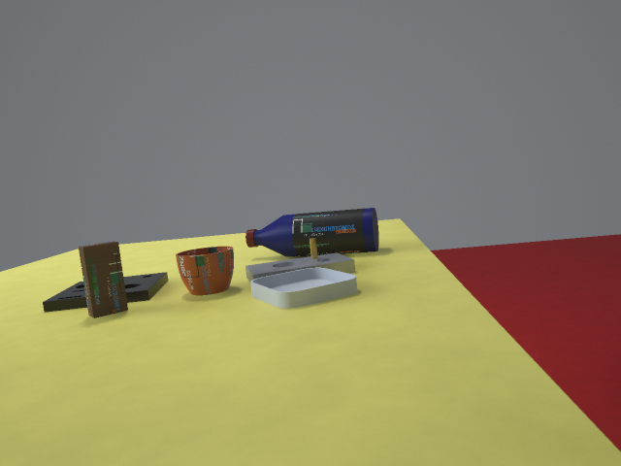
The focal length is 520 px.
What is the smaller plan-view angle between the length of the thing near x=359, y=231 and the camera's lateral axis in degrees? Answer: 14 degrees.
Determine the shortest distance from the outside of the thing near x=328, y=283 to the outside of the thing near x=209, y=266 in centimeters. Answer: 4.1cm.
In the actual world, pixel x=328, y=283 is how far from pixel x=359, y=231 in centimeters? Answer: 25.9cm.
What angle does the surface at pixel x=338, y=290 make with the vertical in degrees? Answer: 0 degrees.
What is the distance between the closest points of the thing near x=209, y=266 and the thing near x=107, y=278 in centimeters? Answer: 6.7cm.
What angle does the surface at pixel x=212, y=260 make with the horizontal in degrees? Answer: 87 degrees.
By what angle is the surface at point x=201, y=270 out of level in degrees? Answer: 82 degrees.
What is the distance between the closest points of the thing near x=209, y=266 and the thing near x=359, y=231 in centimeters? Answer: 16.0cm.
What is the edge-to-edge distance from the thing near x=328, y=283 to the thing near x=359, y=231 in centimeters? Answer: 16.3cm.
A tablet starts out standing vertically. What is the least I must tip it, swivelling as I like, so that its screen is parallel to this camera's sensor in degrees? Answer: 7 degrees.
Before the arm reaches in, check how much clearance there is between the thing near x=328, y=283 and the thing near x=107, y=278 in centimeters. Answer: 14.0cm.
